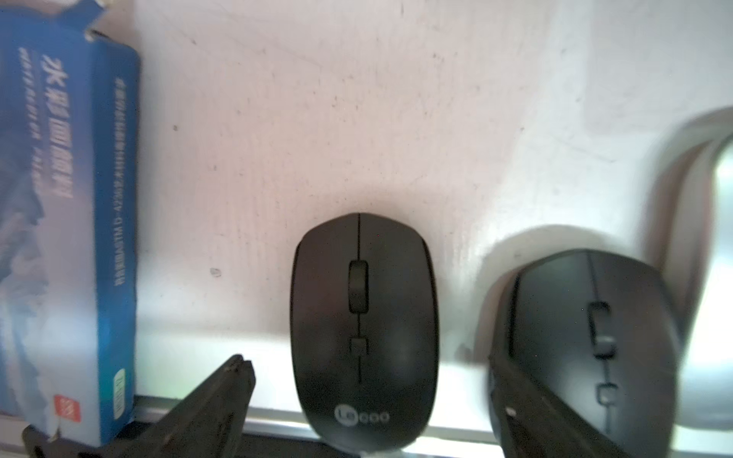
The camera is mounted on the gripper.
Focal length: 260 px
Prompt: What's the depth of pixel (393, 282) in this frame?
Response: Close to 9.3 centimetres.

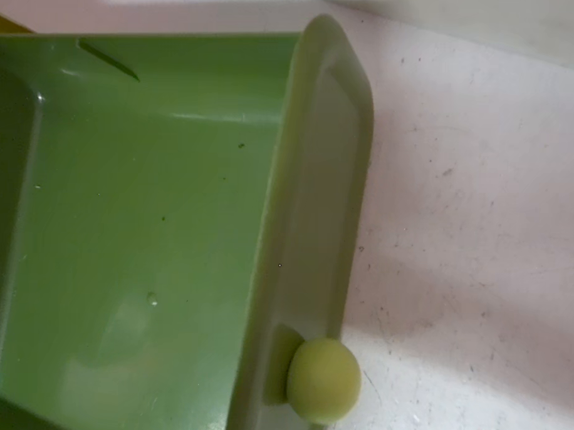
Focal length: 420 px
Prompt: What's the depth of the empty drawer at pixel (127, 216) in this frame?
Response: Close to 20.8 centimetres.

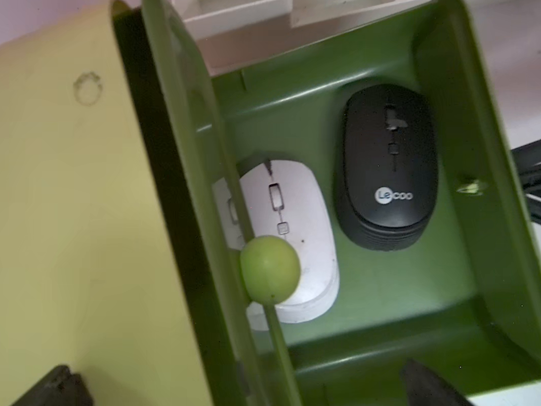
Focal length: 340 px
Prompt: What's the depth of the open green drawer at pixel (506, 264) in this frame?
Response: Close to 19.6 centimetres.

